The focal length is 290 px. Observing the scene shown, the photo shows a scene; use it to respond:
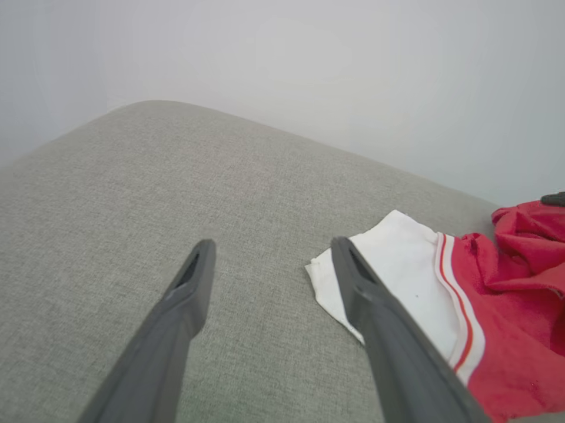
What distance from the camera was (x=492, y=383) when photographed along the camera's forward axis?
17.9 centimetres

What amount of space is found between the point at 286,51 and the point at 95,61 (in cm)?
41.0

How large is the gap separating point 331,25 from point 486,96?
12.02 inches

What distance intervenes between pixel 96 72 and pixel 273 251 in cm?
62.7

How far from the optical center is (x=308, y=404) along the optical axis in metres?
0.17

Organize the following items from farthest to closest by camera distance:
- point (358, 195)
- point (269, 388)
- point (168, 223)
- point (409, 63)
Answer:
point (409, 63) → point (358, 195) → point (168, 223) → point (269, 388)

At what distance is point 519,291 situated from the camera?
8.90 inches

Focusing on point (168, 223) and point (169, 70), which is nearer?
point (168, 223)

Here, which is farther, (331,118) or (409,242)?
(331,118)

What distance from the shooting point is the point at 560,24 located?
1.419 feet

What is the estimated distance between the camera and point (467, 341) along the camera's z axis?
192mm

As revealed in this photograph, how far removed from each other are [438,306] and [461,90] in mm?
452

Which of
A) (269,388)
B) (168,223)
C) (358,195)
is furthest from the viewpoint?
(358,195)

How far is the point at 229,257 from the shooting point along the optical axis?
221 mm

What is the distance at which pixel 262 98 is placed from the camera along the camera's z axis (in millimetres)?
570

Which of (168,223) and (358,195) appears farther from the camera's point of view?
(358,195)

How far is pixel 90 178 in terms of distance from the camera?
26.0cm

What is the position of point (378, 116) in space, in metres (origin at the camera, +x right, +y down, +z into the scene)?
(0.185, -0.185, 0.558)

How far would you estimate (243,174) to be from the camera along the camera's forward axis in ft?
1.01

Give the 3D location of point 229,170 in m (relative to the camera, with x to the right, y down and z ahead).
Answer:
(-0.057, -0.044, 0.309)

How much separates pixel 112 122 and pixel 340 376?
37.2cm

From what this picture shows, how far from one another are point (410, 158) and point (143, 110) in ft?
1.65

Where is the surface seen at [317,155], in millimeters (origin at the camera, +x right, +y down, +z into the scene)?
(47, -75, 394)
